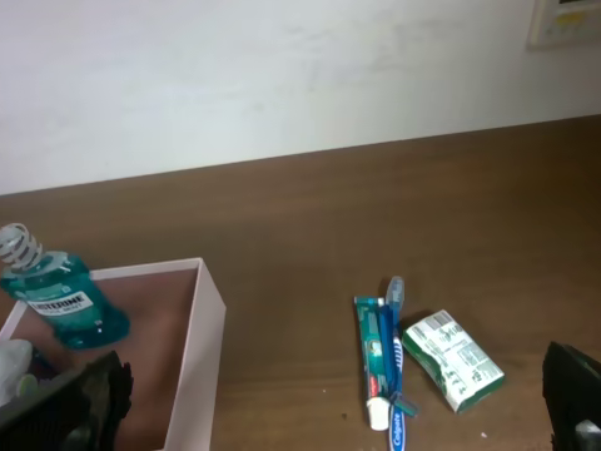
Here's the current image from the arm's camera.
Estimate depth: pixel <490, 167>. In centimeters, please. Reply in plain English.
Close to 61.3 centimetres.
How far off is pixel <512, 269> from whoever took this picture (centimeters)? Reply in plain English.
That's 47.1 centimetres.
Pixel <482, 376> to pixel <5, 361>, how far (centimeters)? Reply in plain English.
Estimated: 41.5 centimetres.
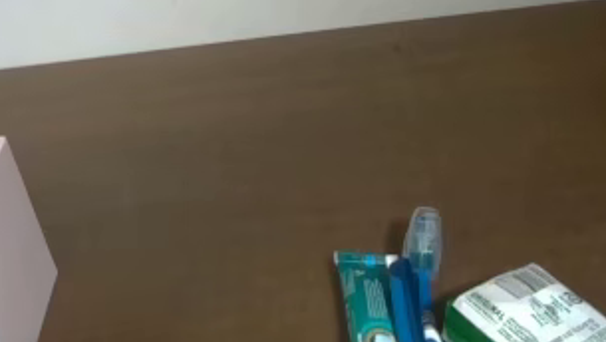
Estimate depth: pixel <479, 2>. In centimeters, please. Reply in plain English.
Close to 61.4 centimetres.
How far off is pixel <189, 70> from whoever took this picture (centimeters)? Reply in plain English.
That's 57.3 centimetres.
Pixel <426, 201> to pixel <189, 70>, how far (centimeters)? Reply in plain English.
Estimated: 27.4 centimetres.
